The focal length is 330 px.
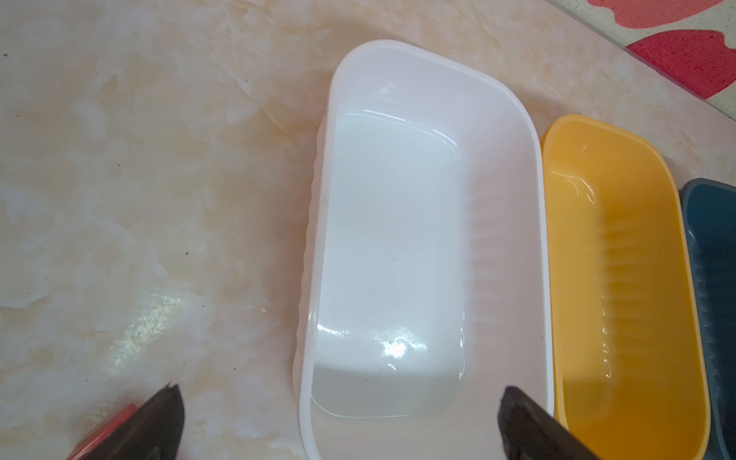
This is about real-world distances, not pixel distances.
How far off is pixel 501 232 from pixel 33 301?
302 millimetres

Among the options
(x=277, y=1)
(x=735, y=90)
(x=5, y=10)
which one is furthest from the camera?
(x=735, y=90)

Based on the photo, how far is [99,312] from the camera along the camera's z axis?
0.18m

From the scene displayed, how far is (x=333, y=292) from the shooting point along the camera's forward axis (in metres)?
0.24

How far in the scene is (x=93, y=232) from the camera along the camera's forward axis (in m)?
0.18

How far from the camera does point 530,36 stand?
1.230 ft

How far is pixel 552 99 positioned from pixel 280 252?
33.3 centimetres

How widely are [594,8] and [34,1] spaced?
0.58m

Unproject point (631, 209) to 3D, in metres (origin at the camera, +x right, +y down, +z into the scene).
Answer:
(0.251, -0.020, 0.342)

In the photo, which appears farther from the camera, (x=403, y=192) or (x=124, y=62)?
(x=403, y=192)

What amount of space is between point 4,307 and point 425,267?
0.26m

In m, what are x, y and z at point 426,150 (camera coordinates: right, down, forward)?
(0.048, -0.064, 0.286)

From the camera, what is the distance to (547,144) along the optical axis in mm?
256

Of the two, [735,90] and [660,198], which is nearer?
[660,198]

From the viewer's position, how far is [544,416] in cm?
8.3

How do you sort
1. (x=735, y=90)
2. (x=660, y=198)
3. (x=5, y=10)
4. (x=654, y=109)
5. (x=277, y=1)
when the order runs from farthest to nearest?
(x=735, y=90) > (x=654, y=109) > (x=660, y=198) > (x=277, y=1) > (x=5, y=10)

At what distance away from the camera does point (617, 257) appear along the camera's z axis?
350mm

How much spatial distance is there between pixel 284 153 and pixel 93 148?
0.12 metres

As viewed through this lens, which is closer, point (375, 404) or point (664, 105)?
point (375, 404)

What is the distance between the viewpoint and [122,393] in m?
0.18

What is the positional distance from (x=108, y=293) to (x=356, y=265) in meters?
0.15

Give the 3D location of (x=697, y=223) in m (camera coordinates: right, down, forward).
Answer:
(0.374, -0.008, 0.414)

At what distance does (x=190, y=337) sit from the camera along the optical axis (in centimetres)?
19.8
